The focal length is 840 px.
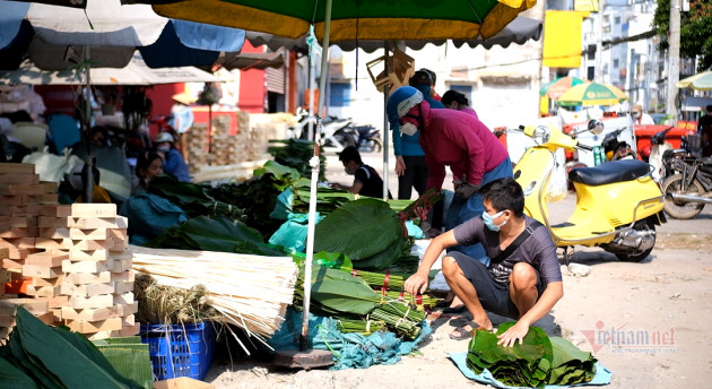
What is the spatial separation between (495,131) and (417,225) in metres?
5.17

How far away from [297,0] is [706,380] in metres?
3.85

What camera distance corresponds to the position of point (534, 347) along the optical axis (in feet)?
15.6

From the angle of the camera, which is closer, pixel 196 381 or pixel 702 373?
pixel 196 381

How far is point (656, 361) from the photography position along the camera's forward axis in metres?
5.35

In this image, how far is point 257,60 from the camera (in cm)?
1395

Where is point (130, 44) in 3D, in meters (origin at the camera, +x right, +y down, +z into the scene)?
(-1.79, -1.19, 6.70)

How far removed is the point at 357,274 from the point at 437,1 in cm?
258

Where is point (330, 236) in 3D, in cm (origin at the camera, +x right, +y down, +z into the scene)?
(-18, 31, 608)

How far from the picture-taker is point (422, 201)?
21.3ft

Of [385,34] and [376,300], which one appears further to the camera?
[385,34]

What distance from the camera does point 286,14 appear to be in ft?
21.1

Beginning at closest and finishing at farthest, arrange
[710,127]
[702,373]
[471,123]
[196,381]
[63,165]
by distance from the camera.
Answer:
[196,381] < [702,373] < [471,123] < [63,165] < [710,127]

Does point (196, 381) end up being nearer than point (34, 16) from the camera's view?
Yes

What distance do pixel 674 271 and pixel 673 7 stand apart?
49.7 ft

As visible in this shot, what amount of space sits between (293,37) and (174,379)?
3351 millimetres

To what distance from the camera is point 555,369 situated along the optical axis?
478 centimetres

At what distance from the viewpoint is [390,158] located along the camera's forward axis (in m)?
25.9

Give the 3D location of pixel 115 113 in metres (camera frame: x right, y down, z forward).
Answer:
(-4.10, -1.38, 14.39)

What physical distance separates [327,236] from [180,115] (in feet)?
43.2

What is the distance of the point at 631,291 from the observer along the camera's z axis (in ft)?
24.2

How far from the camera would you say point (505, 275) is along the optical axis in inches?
218

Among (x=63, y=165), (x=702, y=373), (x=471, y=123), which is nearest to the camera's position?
(x=702, y=373)
